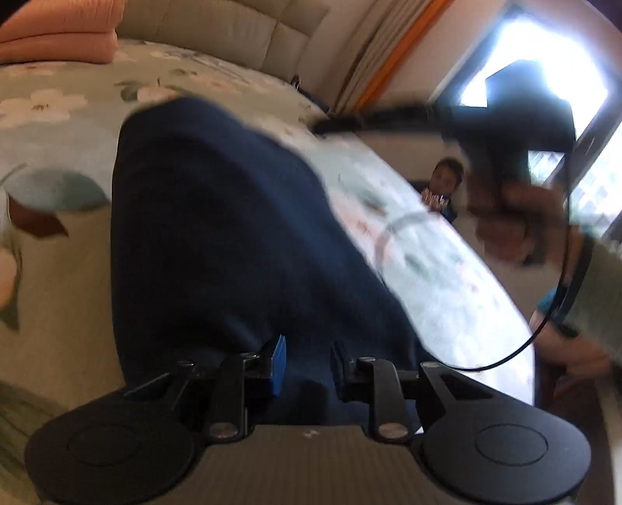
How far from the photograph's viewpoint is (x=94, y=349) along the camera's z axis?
0.146 meters

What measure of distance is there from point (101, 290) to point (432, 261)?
0.611 m

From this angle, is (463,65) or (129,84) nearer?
(129,84)

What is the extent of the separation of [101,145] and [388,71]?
1909mm

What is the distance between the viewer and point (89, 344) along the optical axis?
0.477 ft

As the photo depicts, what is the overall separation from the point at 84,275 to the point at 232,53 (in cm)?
152.0

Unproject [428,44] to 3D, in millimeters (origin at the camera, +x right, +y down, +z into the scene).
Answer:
(791, -1574, 1364)

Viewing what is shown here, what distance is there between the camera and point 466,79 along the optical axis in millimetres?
1354

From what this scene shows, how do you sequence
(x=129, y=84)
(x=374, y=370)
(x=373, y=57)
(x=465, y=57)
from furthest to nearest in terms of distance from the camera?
(x=373, y=57), (x=465, y=57), (x=129, y=84), (x=374, y=370)

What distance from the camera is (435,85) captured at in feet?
4.724

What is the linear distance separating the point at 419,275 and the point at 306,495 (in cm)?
51.6

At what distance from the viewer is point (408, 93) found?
157.2 centimetres

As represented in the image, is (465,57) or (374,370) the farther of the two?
(465,57)

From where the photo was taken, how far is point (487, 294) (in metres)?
0.700

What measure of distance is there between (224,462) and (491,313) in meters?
0.735

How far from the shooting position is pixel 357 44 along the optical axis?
1.558m

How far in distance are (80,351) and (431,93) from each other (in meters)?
2.048

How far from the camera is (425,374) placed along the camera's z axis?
86 mm

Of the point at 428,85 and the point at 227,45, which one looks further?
the point at 428,85

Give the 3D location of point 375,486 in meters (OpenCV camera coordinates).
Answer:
(0.012, 0.041, 0.044)

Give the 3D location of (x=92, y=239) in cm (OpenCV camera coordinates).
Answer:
(-19.3, -3.2, 19.7)

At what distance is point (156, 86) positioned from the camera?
551mm

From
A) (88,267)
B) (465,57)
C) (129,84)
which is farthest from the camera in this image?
(465,57)
